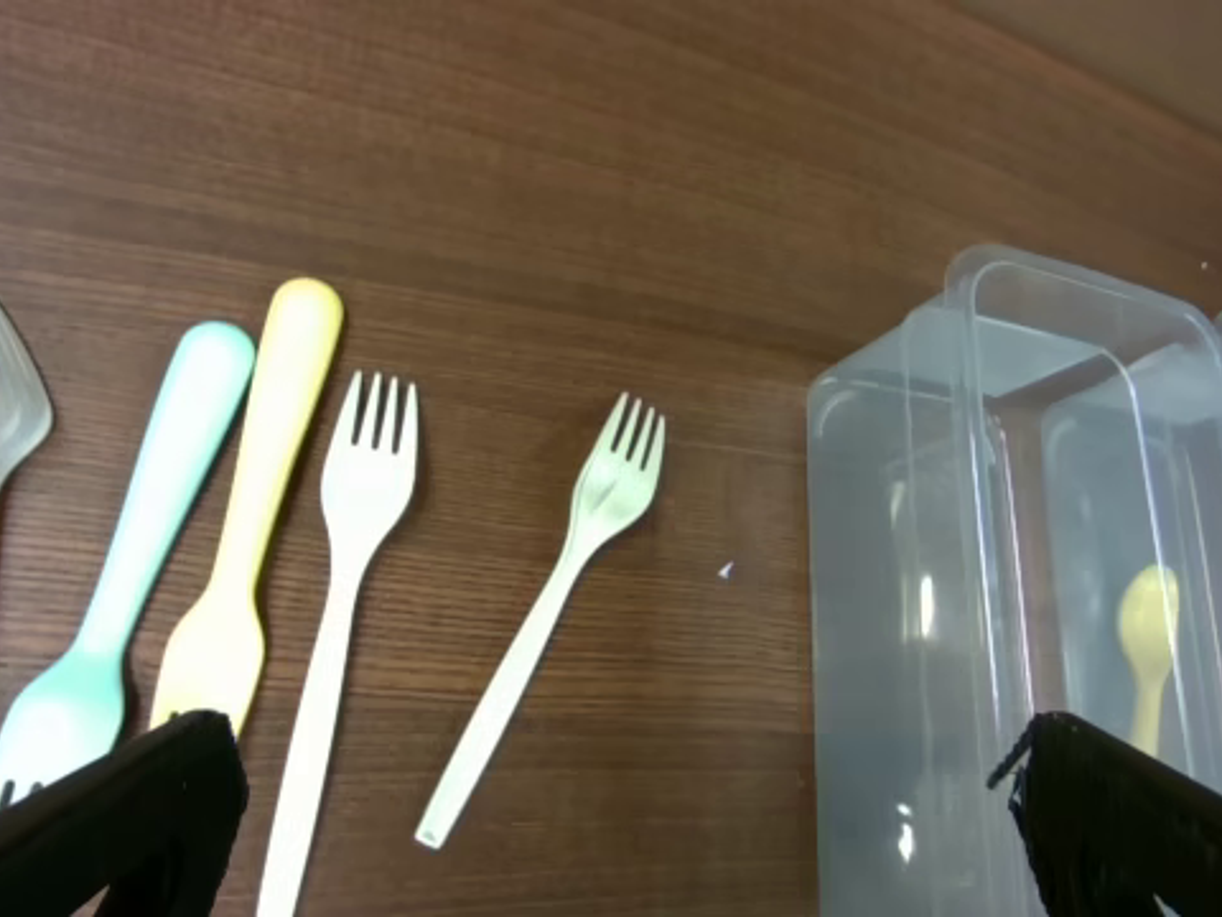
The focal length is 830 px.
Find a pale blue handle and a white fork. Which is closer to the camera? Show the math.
Pale blue handle: pixel (207, 380), depth ~ 24.8 cm
White fork: pixel (614, 492), depth ~ 28.6 cm
Depths: 24.8 < 28.6
Closer to the camera: pale blue handle
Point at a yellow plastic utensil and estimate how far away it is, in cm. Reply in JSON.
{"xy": [217, 645], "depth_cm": 23.3}
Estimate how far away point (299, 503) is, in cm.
25.7
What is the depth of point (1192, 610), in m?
0.310
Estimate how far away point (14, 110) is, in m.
0.252
